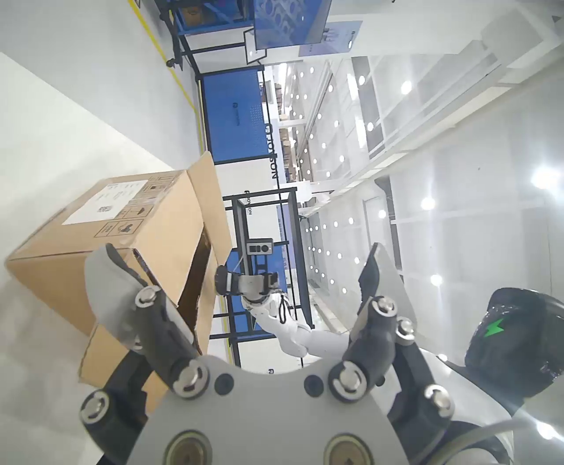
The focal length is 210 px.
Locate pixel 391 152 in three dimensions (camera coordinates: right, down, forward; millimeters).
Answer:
(2478, -1693, 4183)

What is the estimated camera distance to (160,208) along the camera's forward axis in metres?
0.28

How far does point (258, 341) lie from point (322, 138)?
5.20 meters

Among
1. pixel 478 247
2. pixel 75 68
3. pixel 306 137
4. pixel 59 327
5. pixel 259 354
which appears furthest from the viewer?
pixel 306 137

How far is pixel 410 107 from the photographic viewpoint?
4022mm

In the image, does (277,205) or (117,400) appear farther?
(277,205)

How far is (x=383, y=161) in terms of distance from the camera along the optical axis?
4489 mm

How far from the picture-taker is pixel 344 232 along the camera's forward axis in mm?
6245

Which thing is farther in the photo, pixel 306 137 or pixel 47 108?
pixel 306 137

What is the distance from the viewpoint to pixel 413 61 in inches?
146.21

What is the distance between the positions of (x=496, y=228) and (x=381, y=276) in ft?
16.71

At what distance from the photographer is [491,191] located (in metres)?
3.42

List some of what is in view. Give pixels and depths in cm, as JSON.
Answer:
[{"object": "box", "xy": [132, 220], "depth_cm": 25.1}]

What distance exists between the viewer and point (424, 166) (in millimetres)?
4338

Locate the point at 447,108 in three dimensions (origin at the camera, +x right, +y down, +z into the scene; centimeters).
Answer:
(321.7, -231.6, 357.3)

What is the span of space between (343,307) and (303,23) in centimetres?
613.6

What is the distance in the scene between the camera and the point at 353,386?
0.06 meters

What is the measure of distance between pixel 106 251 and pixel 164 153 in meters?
2.28
